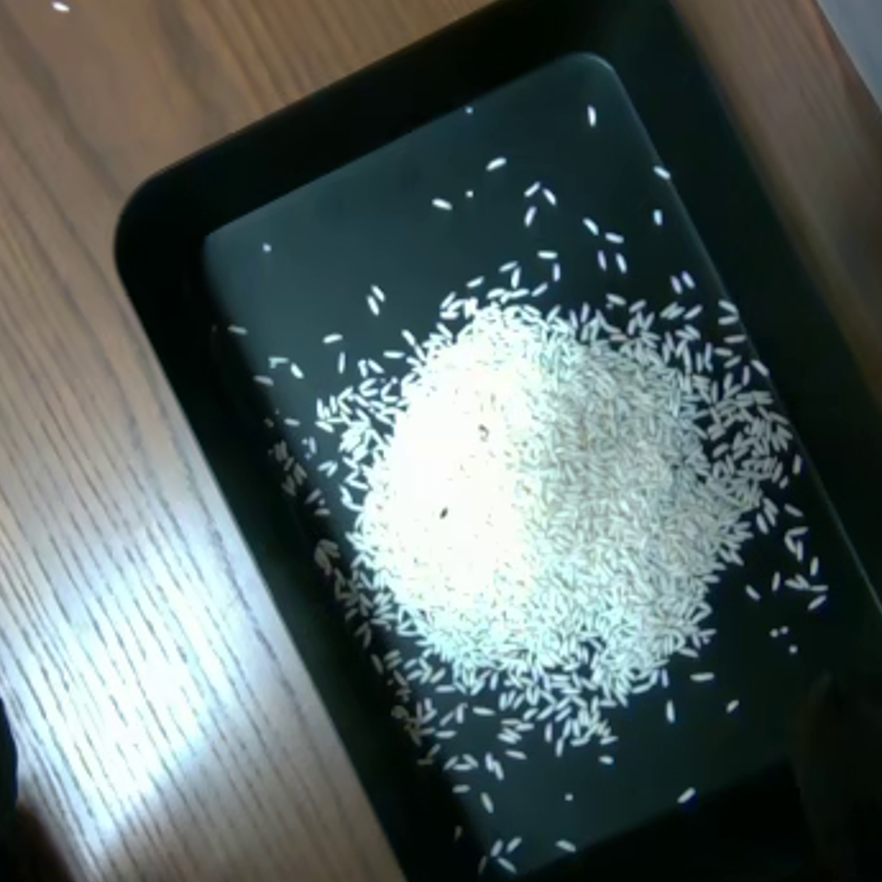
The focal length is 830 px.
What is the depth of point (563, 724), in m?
0.282
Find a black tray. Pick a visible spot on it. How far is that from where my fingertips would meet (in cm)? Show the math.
Where the fingertips would meet: at (390, 725), depth ≈ 9.5 cm
Black tray: at (285, 221), depth ≈ 28.7 cm
Forward = object depth − fingertip depth = 28.7 − 9.5 = 19.2 cm
Right of the fingertips ≈ -3.8 cm
Down from the fingertips ≈ -10.6 cm
Straight-line distance = √(forward² + right² + down²) = √(19.2² + (-3.8)² + (-10.6)²) = 22.3 cm
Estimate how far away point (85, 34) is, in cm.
29.4
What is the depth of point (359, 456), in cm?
28.6
